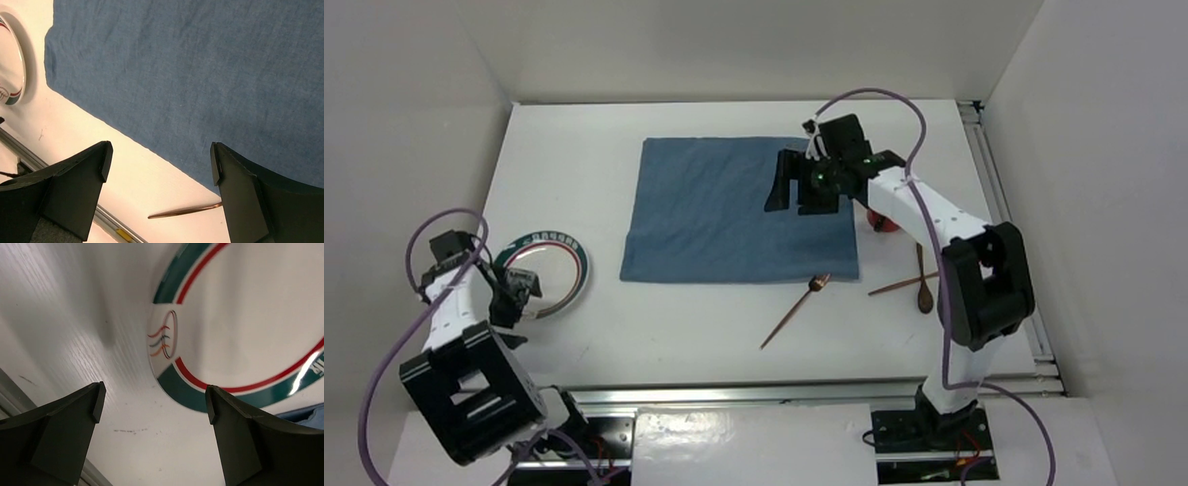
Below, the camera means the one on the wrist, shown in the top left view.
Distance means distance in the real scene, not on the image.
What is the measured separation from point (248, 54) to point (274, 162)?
0.394 ft

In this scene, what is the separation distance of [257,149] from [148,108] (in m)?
0.15

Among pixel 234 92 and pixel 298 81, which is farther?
pixel 234 92

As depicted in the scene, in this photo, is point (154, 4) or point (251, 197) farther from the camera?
point (154, 4)

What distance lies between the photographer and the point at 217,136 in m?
0.25

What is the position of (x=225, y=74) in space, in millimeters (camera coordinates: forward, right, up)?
(225, 70, 52)

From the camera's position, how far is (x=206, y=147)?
0.26 metres

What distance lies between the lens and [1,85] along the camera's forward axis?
20.21 inches

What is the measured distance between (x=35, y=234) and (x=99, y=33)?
0.950 feet

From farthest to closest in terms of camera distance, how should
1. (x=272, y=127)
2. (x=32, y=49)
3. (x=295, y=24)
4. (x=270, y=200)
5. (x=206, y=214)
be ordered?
(x=32, y=49) > (x=206, y=214) > (x=272, y=127) > (x=295, y=24) > (x=270, y=200)

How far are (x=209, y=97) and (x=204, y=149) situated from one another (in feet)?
0.22

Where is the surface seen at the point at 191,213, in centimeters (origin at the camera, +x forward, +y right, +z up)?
(30.6, 4.5, -13.8)

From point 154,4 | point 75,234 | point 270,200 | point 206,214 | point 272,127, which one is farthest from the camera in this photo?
point 206,214

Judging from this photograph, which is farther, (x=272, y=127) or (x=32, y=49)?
(x=32, y=49)

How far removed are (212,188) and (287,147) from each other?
105 mm

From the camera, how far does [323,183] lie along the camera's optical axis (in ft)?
0.65

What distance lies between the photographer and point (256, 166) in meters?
0.10

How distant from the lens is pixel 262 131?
0.22m

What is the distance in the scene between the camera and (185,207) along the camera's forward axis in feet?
1.01

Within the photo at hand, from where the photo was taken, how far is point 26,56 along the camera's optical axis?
43.3 cm

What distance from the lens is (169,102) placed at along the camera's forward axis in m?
0.27

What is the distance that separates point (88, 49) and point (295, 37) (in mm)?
280

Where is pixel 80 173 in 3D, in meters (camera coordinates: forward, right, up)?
(0.106, -0.041, -0.026)
